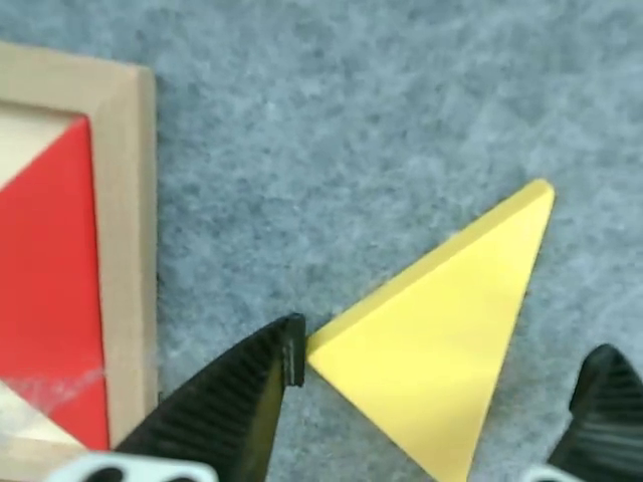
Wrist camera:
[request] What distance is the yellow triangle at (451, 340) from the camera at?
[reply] Approximately 4.4 inches.
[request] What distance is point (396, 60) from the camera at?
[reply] Approximately 3.6 inches.
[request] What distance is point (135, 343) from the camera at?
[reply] Approximately 4.4 inches.
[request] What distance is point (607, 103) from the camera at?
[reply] Approximately 3.7 inches.
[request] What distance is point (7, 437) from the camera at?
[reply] Approximately 5.1 inches.
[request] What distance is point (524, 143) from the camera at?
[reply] Approximately 3.8 inches.
